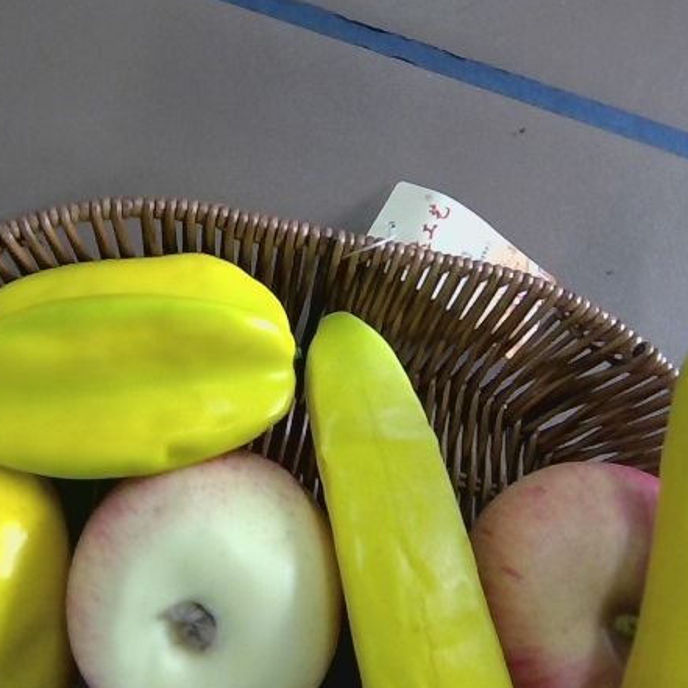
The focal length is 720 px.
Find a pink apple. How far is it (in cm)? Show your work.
Pixel: (206, 606)
Edges: (69, 585), (339, 585)
Size in pixels = 339 - 69 = 270 px
Actual size ≈ 7.0 cm
Distance = focal length × actual size / size in pixels = 720 × 7.0 / 270 = 18.7 cm
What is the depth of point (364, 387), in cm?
20.1
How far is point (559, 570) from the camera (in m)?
0.190
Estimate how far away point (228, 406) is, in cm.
19.8
